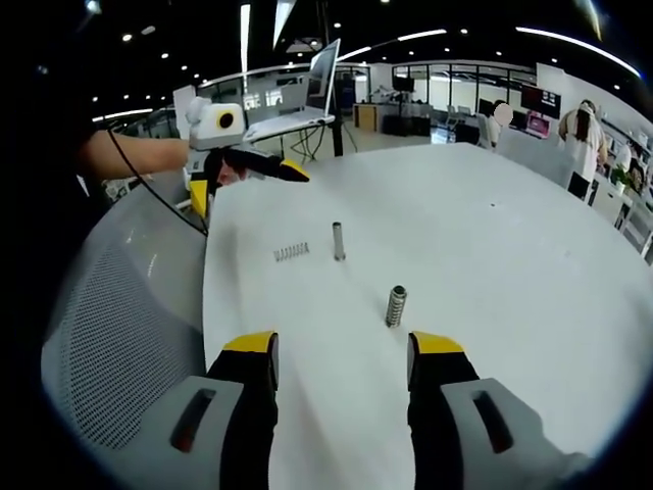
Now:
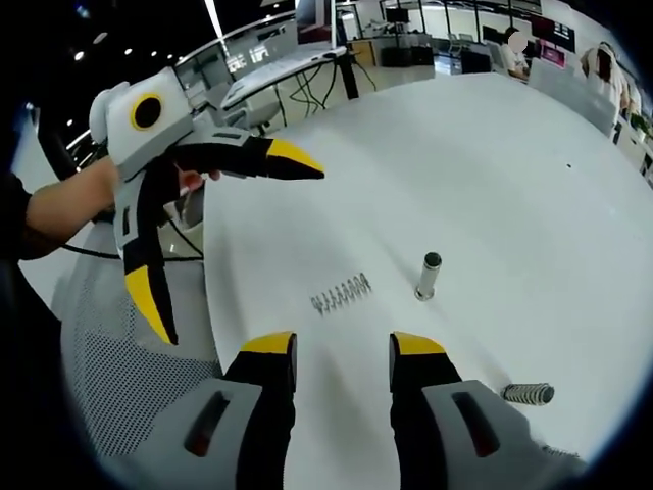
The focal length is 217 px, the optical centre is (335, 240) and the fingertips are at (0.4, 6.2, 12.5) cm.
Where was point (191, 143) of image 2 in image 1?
[237, 149]
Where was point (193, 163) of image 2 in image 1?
[232, 163]
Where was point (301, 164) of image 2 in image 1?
[299, 173]
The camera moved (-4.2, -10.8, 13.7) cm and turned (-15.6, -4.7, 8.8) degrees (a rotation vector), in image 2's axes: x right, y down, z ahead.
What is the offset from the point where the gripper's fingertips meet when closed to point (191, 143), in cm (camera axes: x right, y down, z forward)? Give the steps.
Match in image 1: (237, 149)
Lens distortion: too large to triangulate
Estimated depth ≈ 13.3 cm
Right of the camera ≈ -11.7 cm
Down from the camera ≈ -7.9 cm
Offset = (right, down, depth) − fingertips = (-11.7, -7.9, 13.3) − (0.4, 6.2, 12.5) = (-12.1, -14.1, 0.8) cm
Would the fingertips close on that exact spot? no
